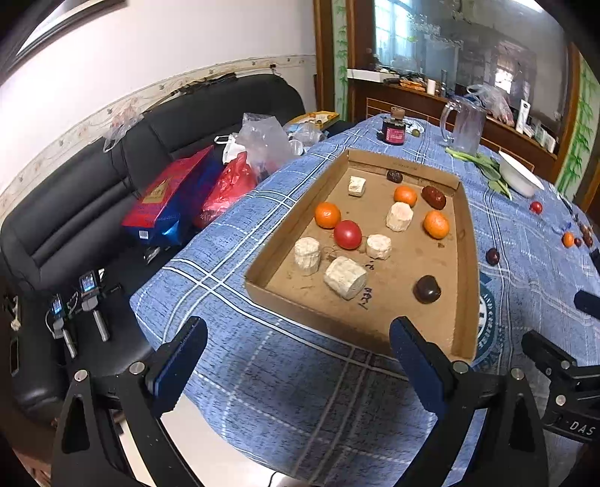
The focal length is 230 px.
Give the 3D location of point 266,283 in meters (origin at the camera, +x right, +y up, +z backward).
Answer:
(-0.032, -0.031, -0.225)

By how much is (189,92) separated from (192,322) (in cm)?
124.0

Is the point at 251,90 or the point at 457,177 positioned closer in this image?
the point at 457,177

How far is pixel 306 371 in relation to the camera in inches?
6.43

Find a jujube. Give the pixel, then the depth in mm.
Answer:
(492, 256), 220 mm

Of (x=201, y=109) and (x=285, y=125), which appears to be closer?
(x=201, y=109)

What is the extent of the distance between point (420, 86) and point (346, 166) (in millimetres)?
951

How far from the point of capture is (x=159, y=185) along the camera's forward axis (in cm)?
64.0

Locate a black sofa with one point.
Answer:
(94, 195)

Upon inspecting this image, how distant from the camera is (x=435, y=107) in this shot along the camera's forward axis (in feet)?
2.593

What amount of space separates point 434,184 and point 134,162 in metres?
1.017

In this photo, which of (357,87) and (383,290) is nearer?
(383,290)

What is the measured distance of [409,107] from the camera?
0.897 m

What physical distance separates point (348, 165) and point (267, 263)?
10.00 inches

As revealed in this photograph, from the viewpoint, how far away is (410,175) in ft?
1.111

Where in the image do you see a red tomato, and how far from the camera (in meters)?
(348, 234), 0.235 meters

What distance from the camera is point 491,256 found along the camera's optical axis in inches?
8.68

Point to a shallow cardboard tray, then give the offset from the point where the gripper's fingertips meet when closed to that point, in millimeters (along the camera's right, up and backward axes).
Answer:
[285, 232], offset (-14, 55, -111)

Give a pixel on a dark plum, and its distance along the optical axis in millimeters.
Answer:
(426, 289), 189 millimeters

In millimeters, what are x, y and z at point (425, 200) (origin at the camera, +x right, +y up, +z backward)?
(194, 79, -310)

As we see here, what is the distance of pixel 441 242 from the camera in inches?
9.88

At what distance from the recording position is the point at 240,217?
28.1cm
